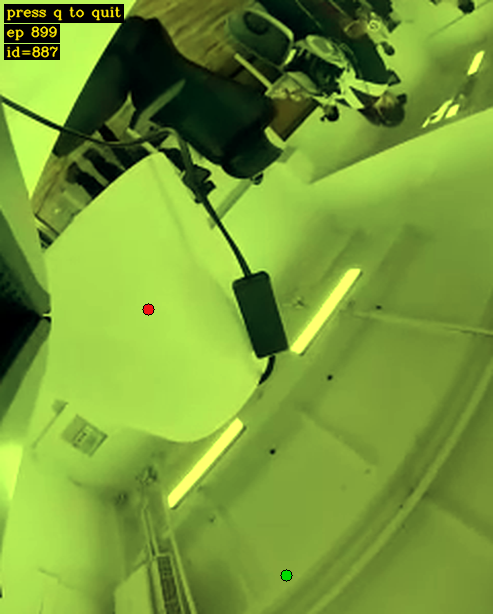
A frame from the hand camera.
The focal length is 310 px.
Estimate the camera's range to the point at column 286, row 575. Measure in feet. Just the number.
7.1
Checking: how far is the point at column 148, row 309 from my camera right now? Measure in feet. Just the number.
0.6
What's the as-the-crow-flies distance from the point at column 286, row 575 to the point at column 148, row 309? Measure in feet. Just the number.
10.0
